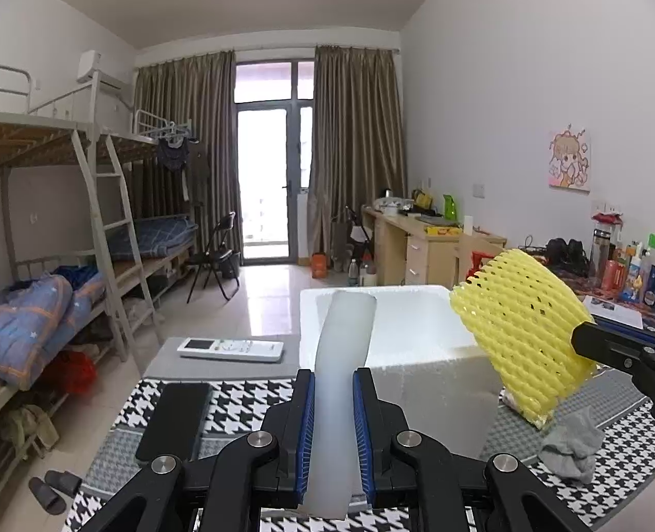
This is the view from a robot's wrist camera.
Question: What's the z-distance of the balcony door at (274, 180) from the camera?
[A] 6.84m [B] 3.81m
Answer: [B] 3.81m

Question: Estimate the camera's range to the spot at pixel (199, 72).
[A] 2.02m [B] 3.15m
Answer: [B] 3.15m

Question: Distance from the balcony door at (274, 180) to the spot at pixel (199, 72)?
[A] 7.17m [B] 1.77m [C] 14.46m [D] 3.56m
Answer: [B] 1.77m

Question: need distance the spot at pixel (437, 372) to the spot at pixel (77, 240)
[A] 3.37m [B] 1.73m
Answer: [A] 3.37m

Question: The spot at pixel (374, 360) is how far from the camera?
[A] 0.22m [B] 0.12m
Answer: [A] 0.22m

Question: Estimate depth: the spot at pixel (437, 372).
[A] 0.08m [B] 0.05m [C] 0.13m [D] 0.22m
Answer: [D] 0.22m

